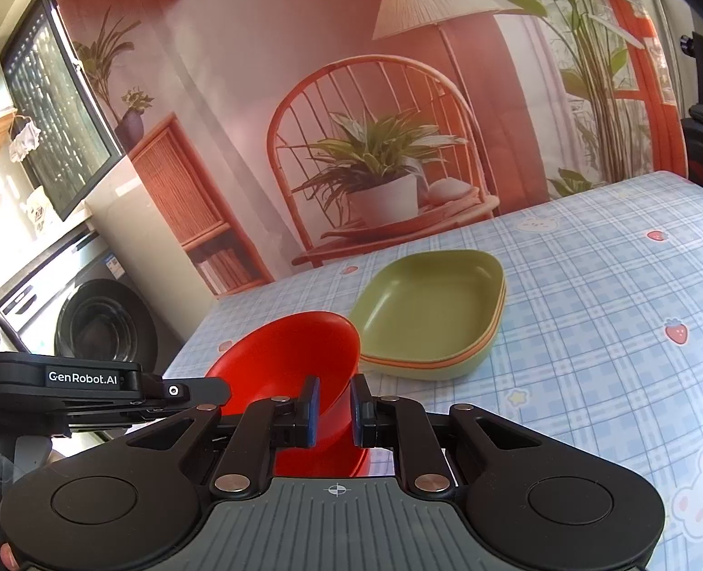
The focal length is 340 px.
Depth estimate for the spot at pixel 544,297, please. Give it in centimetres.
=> Roughly 29.8 centimetres.
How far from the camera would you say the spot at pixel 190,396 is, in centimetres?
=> Roughly 15.6 centimetres.
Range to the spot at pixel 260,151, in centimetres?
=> Roughly 63.0 centimetres.
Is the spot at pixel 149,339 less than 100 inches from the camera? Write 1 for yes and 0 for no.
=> 1
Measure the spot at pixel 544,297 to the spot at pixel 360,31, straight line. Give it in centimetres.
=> Roughly 51.5 centimetres.
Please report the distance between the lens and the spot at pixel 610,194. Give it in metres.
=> Roughly 0.390 metres.
